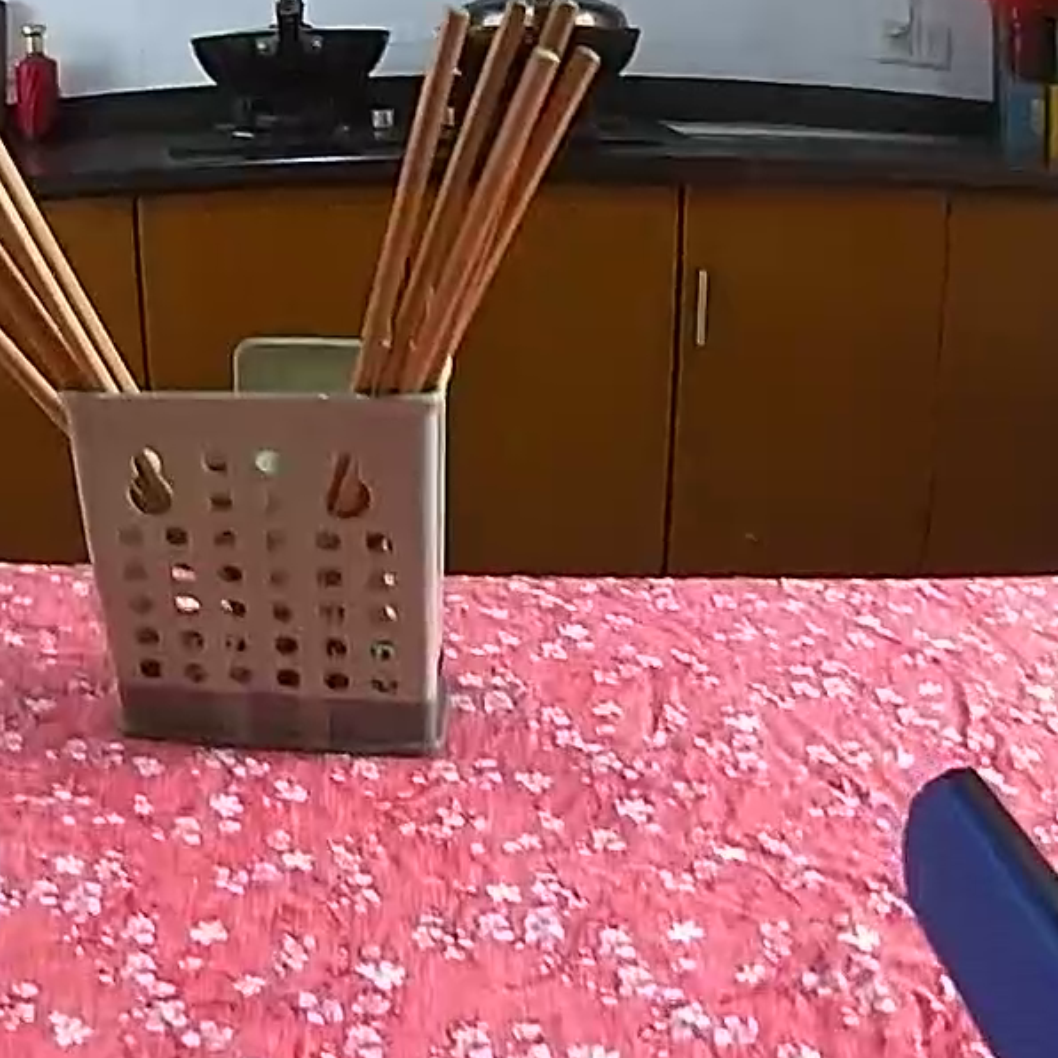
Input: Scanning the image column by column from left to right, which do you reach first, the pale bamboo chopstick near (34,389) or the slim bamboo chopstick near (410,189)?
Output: The pale bamboo chopstick.
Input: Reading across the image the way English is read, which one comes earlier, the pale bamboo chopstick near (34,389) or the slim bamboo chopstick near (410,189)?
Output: The pale bamboo chopstick.
